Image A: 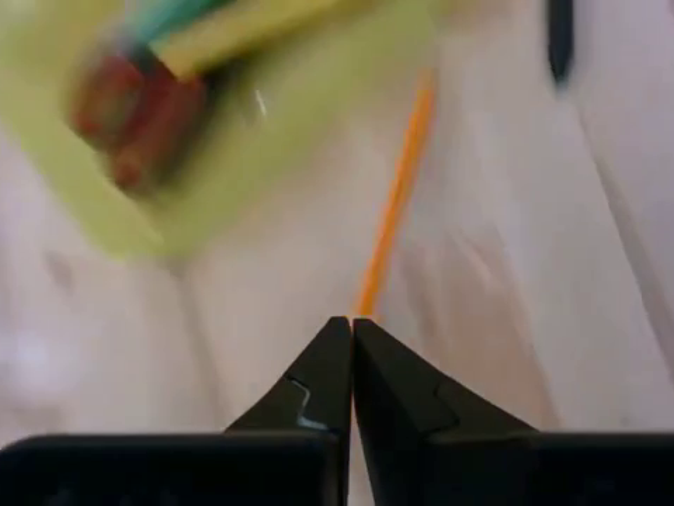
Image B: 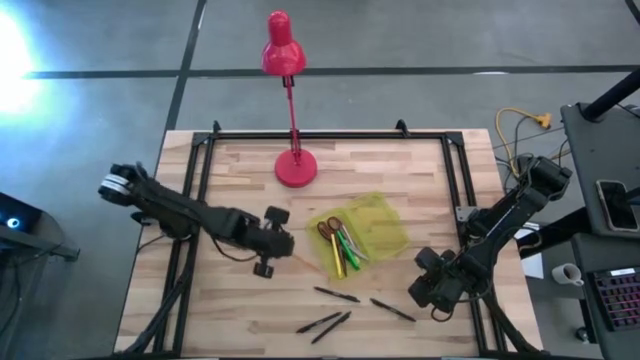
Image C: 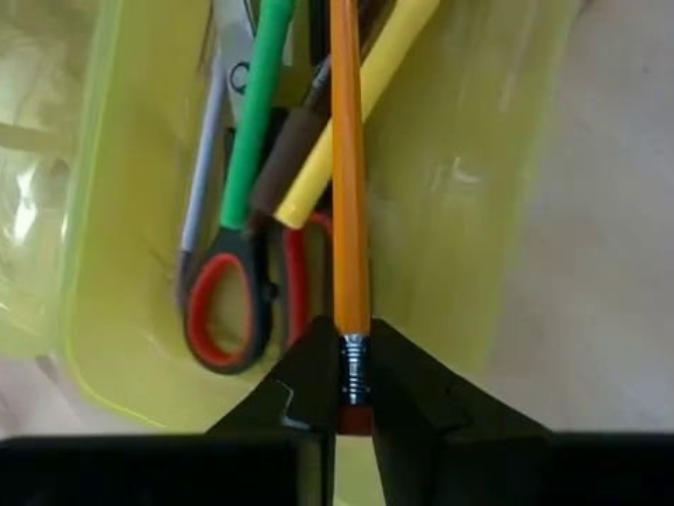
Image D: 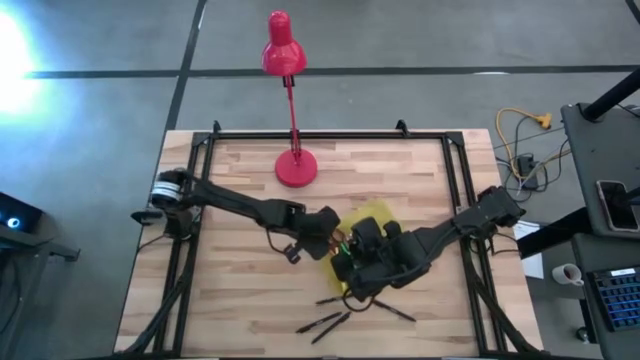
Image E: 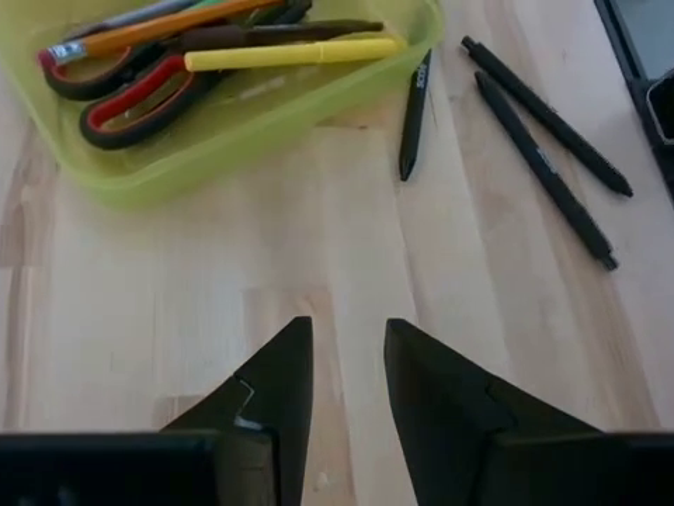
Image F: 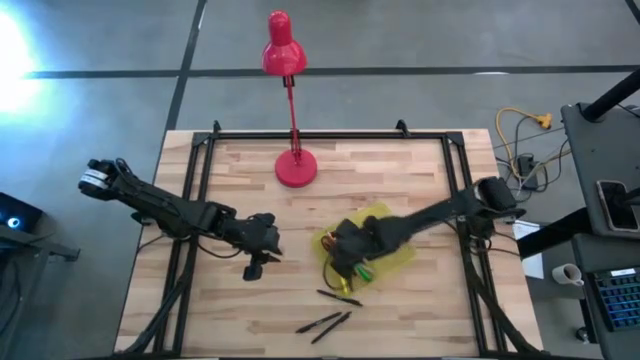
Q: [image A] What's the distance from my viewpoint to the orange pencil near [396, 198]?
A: 20.9 cm
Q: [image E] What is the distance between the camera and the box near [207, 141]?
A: 23.9 cm
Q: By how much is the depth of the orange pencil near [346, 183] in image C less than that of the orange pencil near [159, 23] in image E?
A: 13.1 cm
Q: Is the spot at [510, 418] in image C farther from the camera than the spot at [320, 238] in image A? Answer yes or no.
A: no
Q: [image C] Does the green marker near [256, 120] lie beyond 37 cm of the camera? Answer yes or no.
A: no
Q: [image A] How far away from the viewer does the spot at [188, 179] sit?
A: 22.7 cm
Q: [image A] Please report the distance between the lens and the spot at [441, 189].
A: 20.7 cm
